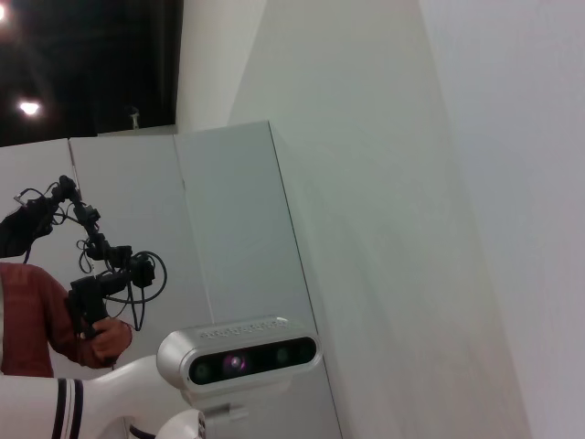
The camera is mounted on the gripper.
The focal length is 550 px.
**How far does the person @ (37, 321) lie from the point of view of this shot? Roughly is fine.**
It's roughly 119 centimeters from the lens.

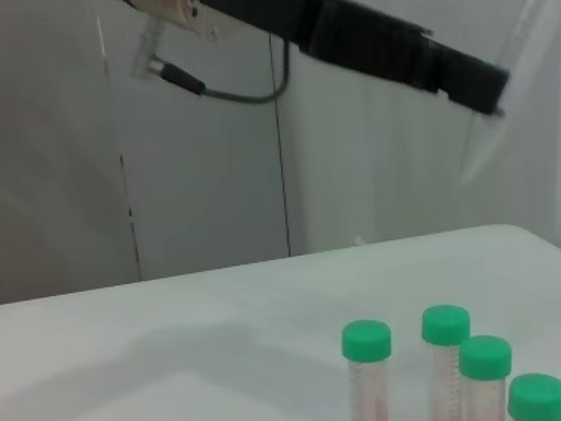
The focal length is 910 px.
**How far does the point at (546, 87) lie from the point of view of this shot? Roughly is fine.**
It's roughly 79 centimeters from the lens.

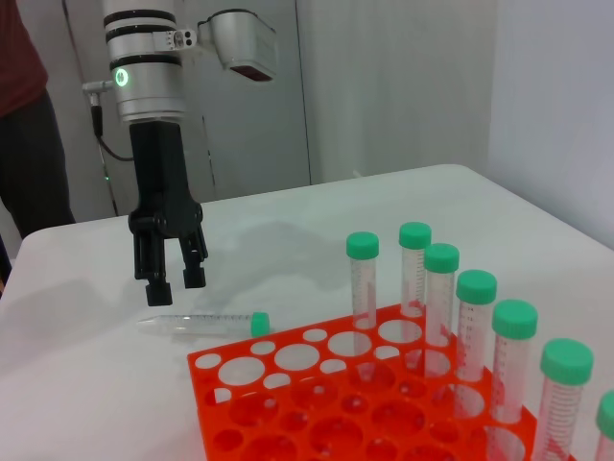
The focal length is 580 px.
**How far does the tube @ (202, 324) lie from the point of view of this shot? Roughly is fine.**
It's roughly 47 centimeters from the lens.

